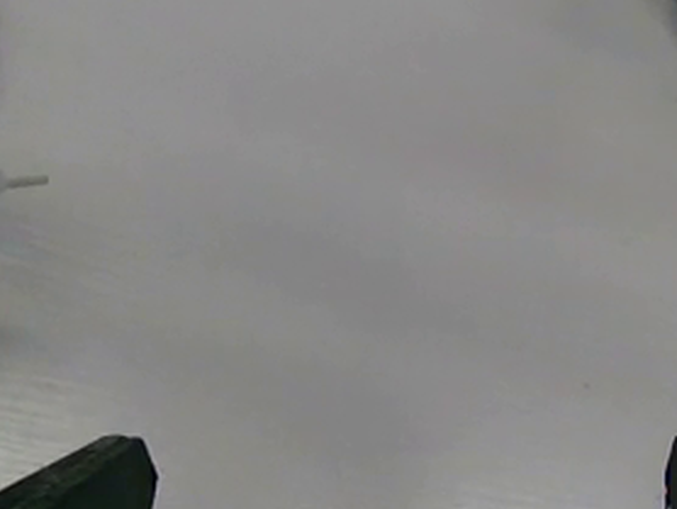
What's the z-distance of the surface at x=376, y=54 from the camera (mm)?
417

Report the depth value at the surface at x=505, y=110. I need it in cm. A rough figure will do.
43

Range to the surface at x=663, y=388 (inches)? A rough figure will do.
16

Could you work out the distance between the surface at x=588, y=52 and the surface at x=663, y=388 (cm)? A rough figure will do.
16

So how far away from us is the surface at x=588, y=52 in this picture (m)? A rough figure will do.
0.45

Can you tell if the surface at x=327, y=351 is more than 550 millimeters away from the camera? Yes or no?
no

